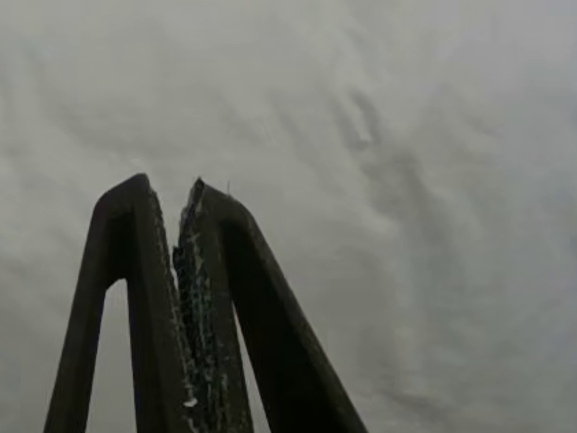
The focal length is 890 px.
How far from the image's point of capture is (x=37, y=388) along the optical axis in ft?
1.600

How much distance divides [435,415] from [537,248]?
117 millimetres

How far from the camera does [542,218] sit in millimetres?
538

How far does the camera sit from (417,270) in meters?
0.535

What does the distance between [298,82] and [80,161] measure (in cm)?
13.0

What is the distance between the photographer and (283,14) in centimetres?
52.8

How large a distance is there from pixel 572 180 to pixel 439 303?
100 millimetres

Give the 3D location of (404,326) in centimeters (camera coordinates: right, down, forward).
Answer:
(6.5, 6.6, 54.3)

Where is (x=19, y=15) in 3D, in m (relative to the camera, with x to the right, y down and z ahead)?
(-0.155, -0.116, 0.497)

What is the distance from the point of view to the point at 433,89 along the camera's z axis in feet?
1.719

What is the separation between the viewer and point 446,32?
0.538 m

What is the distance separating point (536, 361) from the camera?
21.87 inches

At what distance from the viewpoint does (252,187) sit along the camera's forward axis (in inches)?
19.80

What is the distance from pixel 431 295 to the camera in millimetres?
540

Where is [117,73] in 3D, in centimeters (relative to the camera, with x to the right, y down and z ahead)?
(-9.8, -8.1, 49.6)
